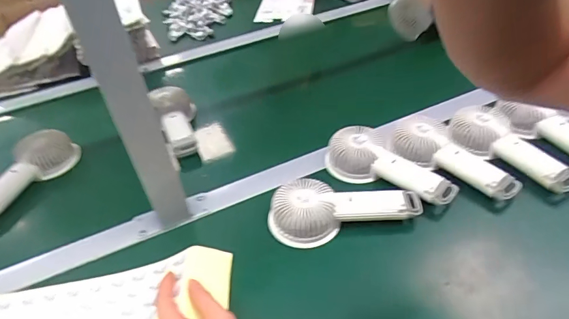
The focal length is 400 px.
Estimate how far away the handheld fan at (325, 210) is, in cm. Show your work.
Opposite edges: (272, 235), (412, 192)
True size ≈ 17.9 cm
Size in pixels = sqrt((412 - 272)^2 + (235 - 192)^2) = 146 px
Depth = focal length * true size / size in pixels = 400 * 17.9 / 146 = 49.0 cm
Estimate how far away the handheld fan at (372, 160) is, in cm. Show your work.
Opposite edges: (326, 153), (459, 188)
True size ≈ 18.7 cm
Size in pixels = sqrt((459 - 326)^2 + (188 - 153)^2) = 138 px
Depth = focal length * true size / size in pixels = 400 * 18.7 / 138 = 54.2 cm
